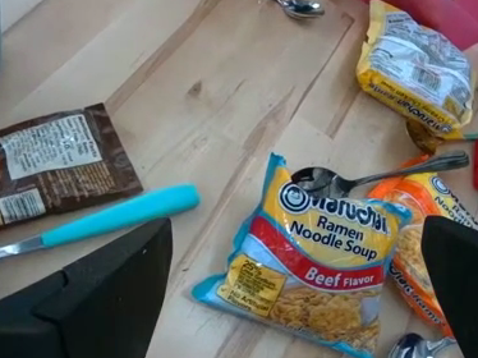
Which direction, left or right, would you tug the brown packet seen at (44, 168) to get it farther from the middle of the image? left
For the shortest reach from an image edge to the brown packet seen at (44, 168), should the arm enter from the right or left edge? left
